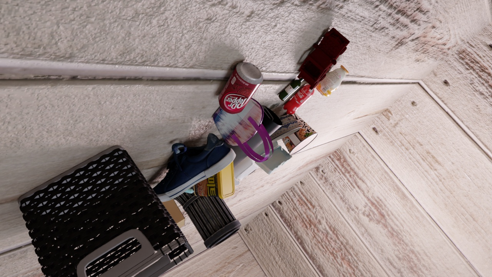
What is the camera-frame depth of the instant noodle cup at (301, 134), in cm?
124.9
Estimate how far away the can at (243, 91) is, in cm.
76.9
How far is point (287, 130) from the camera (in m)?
1.116
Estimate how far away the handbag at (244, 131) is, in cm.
86.4
